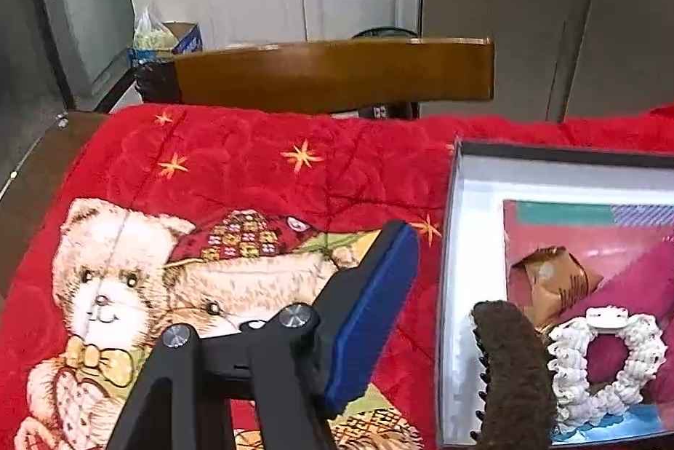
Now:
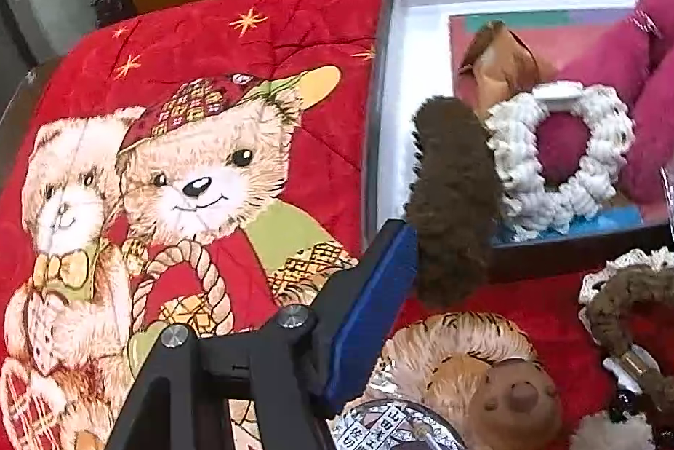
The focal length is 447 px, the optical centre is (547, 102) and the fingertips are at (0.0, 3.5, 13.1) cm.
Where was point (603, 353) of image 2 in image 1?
out of view
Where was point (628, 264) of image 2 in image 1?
out of view
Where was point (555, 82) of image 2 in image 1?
[604, 307]
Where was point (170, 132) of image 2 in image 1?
[222, 261]
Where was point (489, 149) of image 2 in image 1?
[550, 372]
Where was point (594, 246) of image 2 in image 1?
[622, 448]
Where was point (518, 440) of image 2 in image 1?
out of view
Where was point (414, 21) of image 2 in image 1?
[469, 197]
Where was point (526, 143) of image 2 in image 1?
[580, 369]
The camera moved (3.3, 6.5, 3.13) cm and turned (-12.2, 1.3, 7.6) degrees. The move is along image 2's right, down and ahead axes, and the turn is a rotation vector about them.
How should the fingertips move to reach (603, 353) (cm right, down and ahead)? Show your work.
In image 1: out of view, so can't triangulate
Depth by eye ≈ 16.5 cm
Right of the camera ≈ 2.3 cm
Down from the camera ≈ 10.5 cm
From the fingertips = (right, down, depth) − fingertips = (2.3, 10.5, 16.5) − (0.0, 3.5, 13.1) = (2.3, 7.0, 3.4) cm
Between the fingers? no
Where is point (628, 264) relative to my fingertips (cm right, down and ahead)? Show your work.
In image 1: out of view, so can't triangulate
Depth by eye ≈ 15.8 cm
Right of the camera ≈ 3.0 cm
Down from the camera ≈ 6.1 cm
From the fingertips = (right, down, depth) − fingertips = (3.0, 6.1, 15.8) − (0.0, 3.5, 13.1) = (3.0, 2.6, 2.7) cm
Between the fingers? no
